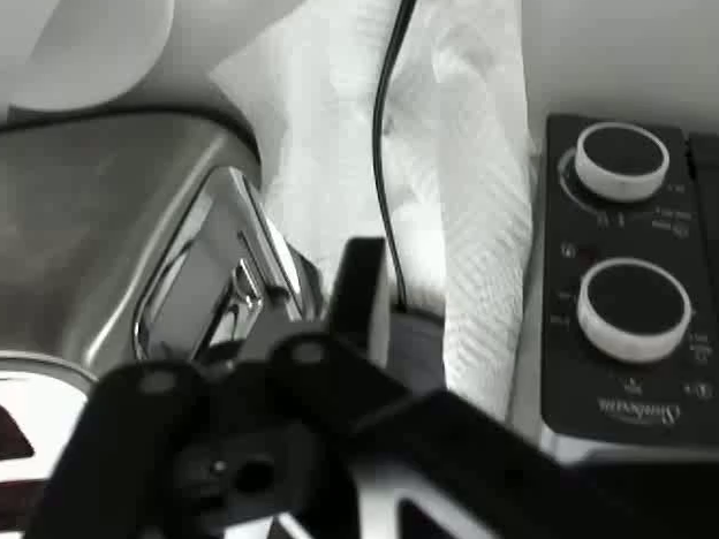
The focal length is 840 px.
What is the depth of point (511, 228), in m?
0.405
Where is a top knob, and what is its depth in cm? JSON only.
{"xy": [634, 311], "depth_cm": 31.6}
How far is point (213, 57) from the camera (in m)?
0.457
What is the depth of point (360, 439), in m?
0.093
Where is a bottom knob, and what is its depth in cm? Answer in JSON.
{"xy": [621, 162], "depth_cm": 38.2}
